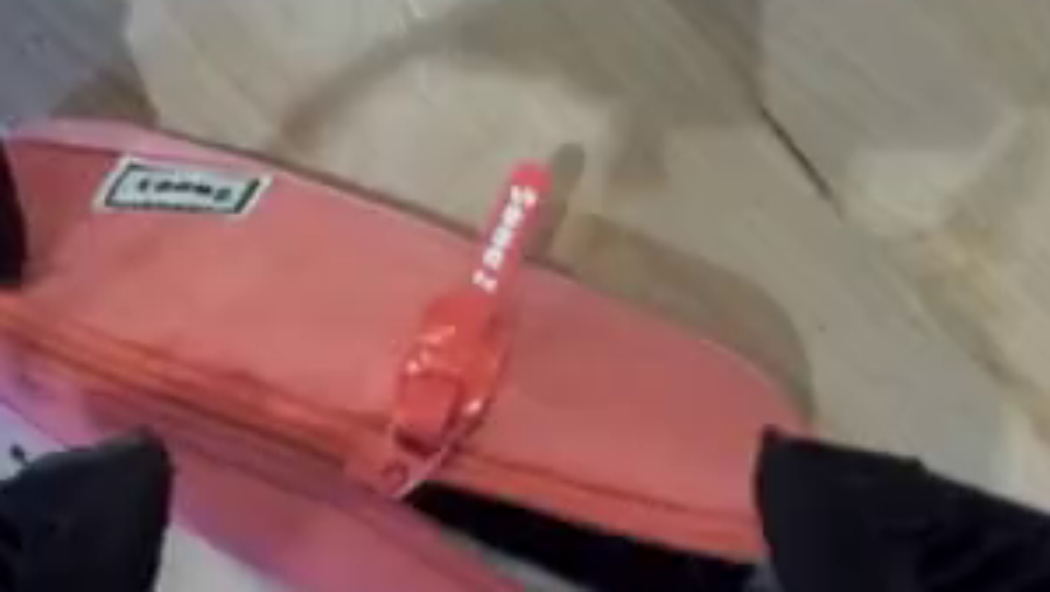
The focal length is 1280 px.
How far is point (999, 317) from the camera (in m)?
0.318
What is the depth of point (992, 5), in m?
0.300
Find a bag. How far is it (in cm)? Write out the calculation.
Pixel: (460, 439)
Edges: (295, 585), (457, 231)
Size in the image = sqrt((457 - 295)**2 + (585 - 231)**2) = 389 px
Actual size ~ 8.0 cm
Depth = focal length * actual size / size in the image = 1280 * 8.0 / 389 = 26.3 cm
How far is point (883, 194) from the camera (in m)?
0.313
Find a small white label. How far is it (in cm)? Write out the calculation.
Pixel: (148, 183)
Edges: (108, 182), (261, 195)
Size in the image = sqrt((261 - 108)**2 + (195 - 182)**2) = 154 px
Actual size ~ 3.3 cm
Depth = focal length * actual size / size in the image = 1280 * 3.3 / 154 = 27.4 cm
